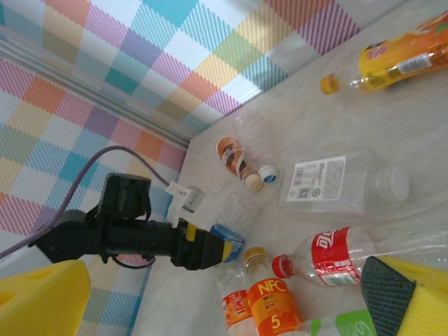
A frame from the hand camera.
For this image, determine the depth of the white lettered bottle near (x=276, y=314). Answer in metres. Answer in a sentence.
In camera coordinates, the white lettered bottle near (x=276, y=314) has a depth of 0.327 m.
Side of the orange juice bottle near (x=418, y=52) with respect to the end effector: left or right? Answer in a sentence.
The lateral correction needed for the orange juice bottle near (x=418, y=52) is to the right.
The gripper should point straight at the white lettered bottle near (x=276, y=314). How far must it move in each in-plane direction (metres)? Answer in a sentence.
Aligning the claw with the white lettered bottle near (x=276, y=314) in the tool frame takes 0.064 m to the right and 0.228 m down.
Tell me how far the end effector's fingertips are from the cap near (x=268, y=173). Answer in metres. Answer in a sentence.
The gap from the gripper tips to the cap near (x=268, y=173) is around 0.421 m.
How far forward along the gripper's pointing direction does the orange juice bottle near (x=418, y=52) sit relative to the gripper's fingertips (metres)? Answer in a sentence.
For the fingertips to be even with the orange juice bottle near (x=418, y=52), the arm must advance 0.280 m.
